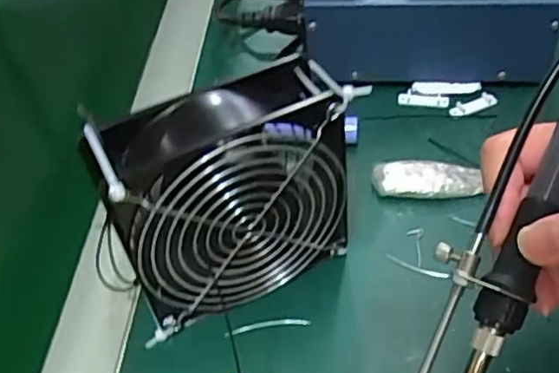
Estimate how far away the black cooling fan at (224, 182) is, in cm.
33.6
